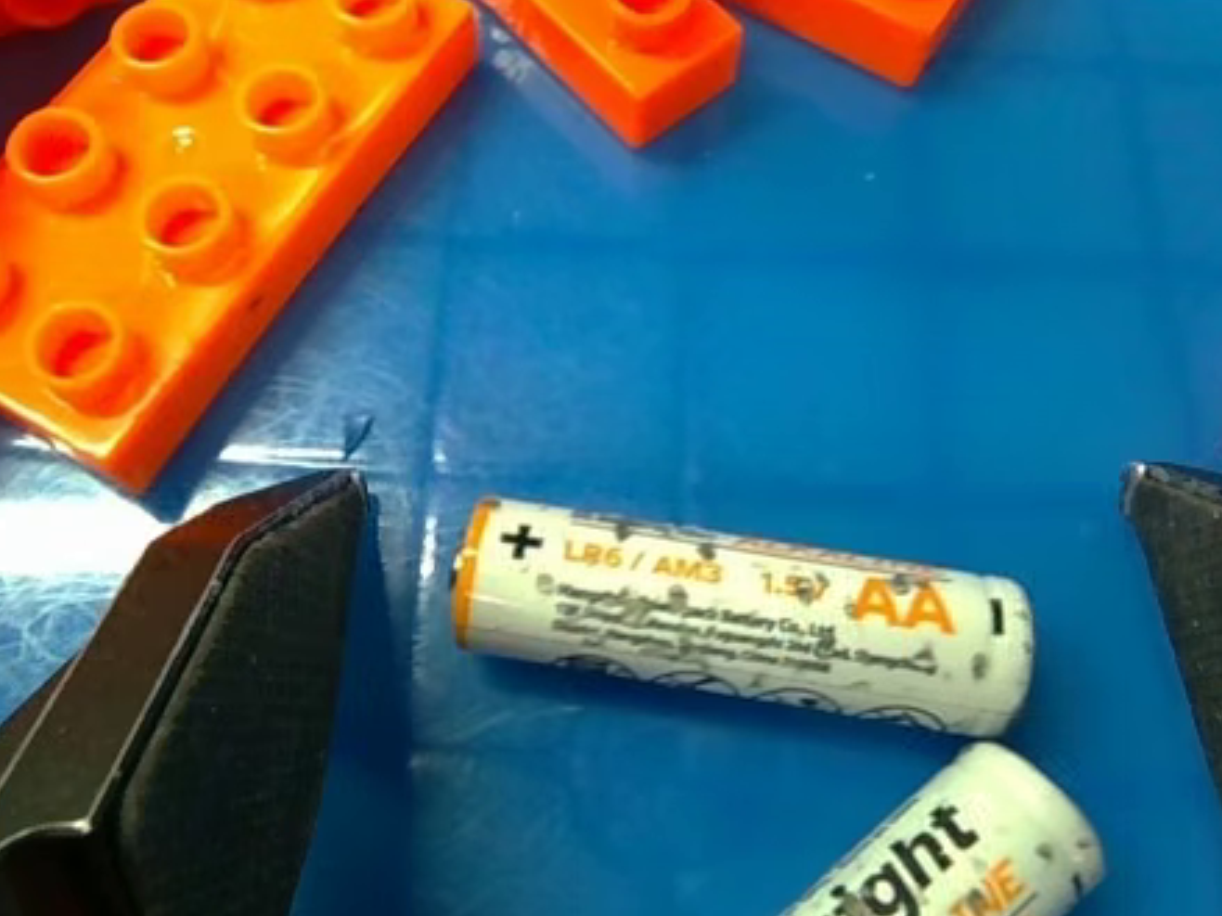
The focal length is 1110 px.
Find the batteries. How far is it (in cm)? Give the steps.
Pixel: (744, 619)
Endpoints: (456, 573), (1031, 663)
Span in pixels = sqrt((1031 - 456)**2 + (663 - 573)**2) = 582 px
Real span ~ 4.9 cm
Distance from the camera = focal length * real span / span in pixels = 1110 * 4.9 / 582 = 9.3 cm
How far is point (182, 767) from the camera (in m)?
0.07
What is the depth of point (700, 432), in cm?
11.3
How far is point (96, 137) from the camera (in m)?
0.11
